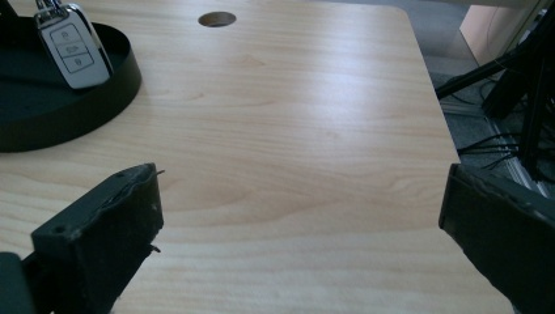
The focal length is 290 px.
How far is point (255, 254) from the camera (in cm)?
16.3
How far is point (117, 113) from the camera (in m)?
0.242
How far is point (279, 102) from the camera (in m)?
0.256
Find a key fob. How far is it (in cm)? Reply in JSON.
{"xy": [66, 29], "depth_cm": 22.6}
